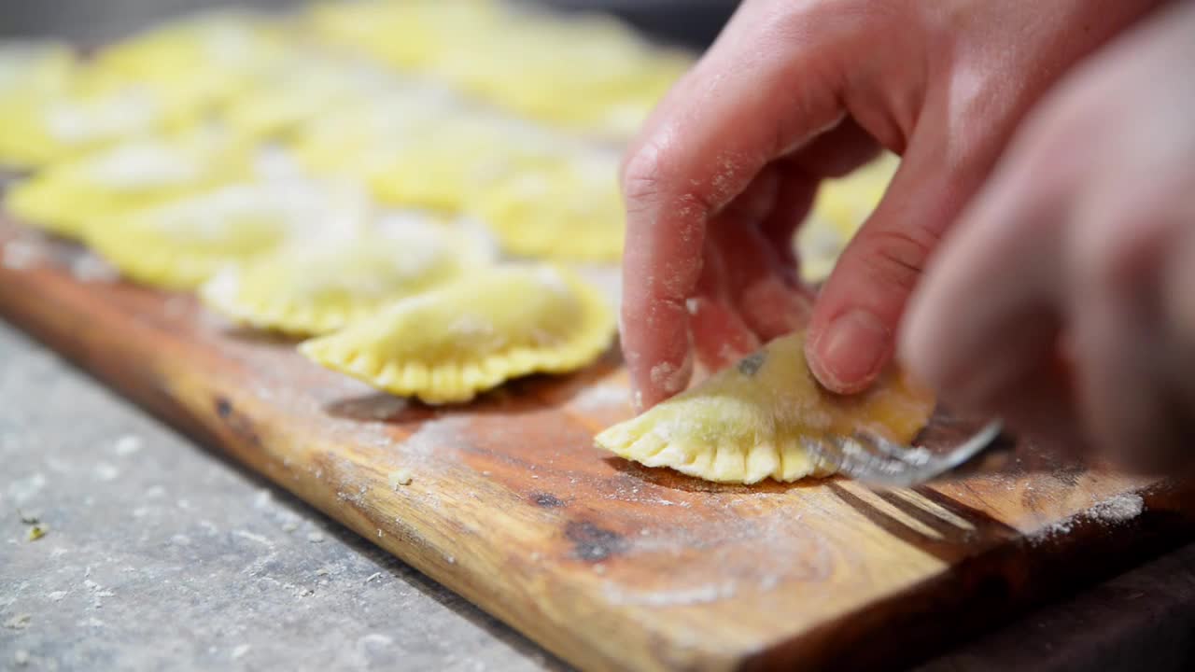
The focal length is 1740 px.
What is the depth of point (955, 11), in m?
0.398
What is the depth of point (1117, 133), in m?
0.302
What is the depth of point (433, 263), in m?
0.551
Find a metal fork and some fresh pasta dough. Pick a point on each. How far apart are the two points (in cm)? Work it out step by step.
Metal fork: pixel (895, 458), depth ≈ 39.9 cm
Fresh pasta dough: pixel (764, 420), depth ≈ 42.2 cm
Difference in the image plane ≈ 2.9 cm
Depth difference = 42.2 − 39.9 = 2.3 cm
Total distance = √(difference in the image plane² + depth difference²) = √(2.9² + 2.3²) = 3.7 cm
